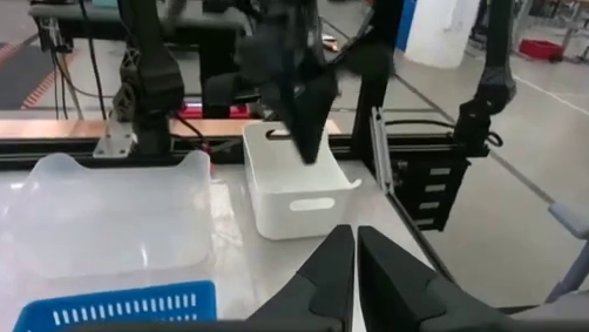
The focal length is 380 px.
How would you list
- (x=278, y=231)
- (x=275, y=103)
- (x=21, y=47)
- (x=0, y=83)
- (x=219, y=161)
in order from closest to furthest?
(x=275, y=103) → (x=278, y=231) → (x=219, y=161) → (x=0, y=83) → (x=21, y=47)

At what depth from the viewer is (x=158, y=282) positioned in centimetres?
42.6

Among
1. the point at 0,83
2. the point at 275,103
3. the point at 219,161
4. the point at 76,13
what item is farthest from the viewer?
the point at 0,83

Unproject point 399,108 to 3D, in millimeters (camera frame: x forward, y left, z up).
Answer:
(2852, -799, 436)

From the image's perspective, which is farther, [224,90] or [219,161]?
[219,161]

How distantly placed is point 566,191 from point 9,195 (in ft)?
8.786

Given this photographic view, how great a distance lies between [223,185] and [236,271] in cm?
18.0

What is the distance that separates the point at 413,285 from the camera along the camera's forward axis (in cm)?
6.8

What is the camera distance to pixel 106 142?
0.628 m

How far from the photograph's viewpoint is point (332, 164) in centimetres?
59.3

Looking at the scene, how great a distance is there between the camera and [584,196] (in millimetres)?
2208

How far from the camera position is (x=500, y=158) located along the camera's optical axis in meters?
2.534

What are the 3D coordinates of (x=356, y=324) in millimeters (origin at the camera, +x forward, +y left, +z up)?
(394, -65, -167)

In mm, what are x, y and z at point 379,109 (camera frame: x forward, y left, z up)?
(641, -145, 96)

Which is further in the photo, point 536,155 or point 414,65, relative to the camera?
point 414,65

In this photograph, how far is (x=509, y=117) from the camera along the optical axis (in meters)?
3.194

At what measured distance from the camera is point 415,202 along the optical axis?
0.761 metres

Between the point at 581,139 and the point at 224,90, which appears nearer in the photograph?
the point at 224,90

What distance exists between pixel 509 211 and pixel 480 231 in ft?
1.039

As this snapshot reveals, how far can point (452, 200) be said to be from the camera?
0.777 meters

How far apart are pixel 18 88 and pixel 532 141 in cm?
365.9

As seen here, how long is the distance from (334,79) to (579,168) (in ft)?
9.566

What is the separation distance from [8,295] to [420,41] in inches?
152.40
